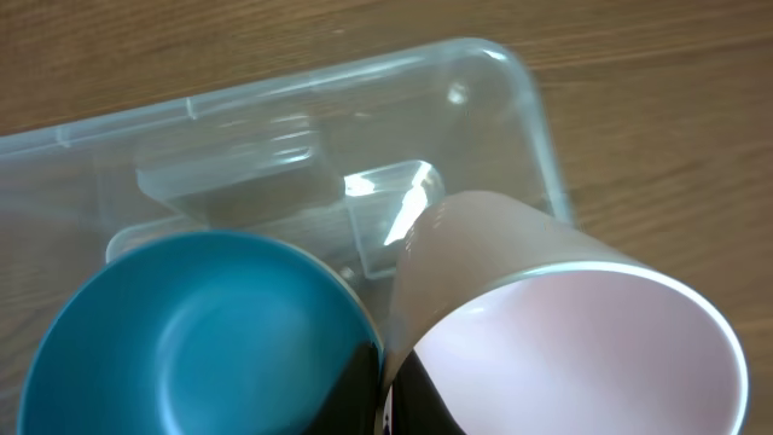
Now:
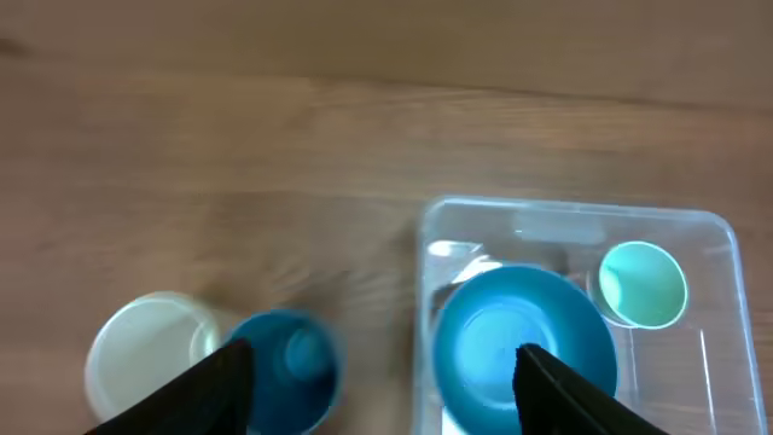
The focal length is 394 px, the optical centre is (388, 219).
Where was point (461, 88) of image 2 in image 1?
out of view
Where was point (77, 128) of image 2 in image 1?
out of view
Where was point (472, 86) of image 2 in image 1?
out of view
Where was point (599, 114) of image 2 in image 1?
out of view
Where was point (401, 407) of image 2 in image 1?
out of view
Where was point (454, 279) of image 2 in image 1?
hidden
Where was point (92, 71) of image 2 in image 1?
out of view
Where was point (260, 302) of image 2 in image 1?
out of view
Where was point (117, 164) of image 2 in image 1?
out of view
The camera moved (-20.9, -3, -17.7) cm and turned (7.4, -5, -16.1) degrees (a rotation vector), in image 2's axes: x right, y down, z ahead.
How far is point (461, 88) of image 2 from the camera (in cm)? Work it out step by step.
In image 1: out of view, so can't triangulate
Depth by eye ≈ 52.3 cm
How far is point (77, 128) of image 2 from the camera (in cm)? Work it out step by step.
In image 1: out of view, so can't triangulate
Depth by eye ≈ 50.3 cm
